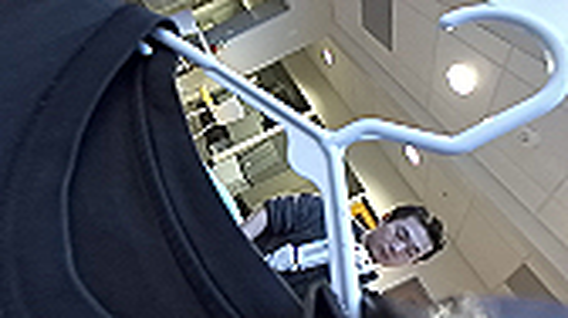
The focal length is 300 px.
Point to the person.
(397,238)
